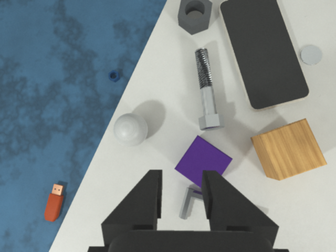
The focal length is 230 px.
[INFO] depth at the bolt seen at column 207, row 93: 26 cm
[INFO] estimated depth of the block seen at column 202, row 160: 23 cm
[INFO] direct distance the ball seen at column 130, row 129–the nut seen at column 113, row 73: 9 cm
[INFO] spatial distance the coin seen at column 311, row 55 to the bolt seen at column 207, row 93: 13 cm
